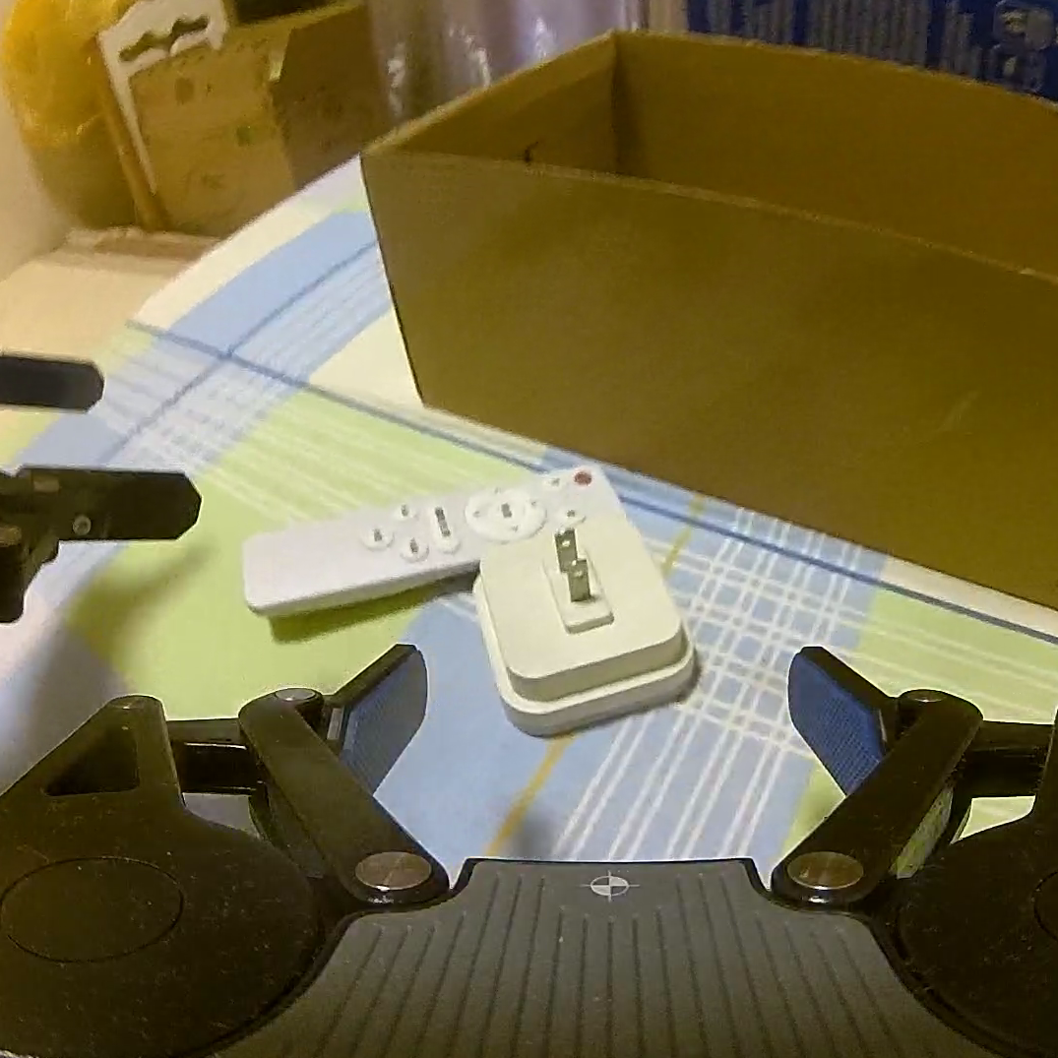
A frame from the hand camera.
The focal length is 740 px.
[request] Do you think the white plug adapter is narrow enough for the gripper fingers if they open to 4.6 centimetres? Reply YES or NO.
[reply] NO
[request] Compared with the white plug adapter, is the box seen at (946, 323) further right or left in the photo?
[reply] right
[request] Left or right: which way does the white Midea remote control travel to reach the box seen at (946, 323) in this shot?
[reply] right
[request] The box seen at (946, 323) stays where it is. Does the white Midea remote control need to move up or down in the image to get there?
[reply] up
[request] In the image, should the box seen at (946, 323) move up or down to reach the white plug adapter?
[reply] down
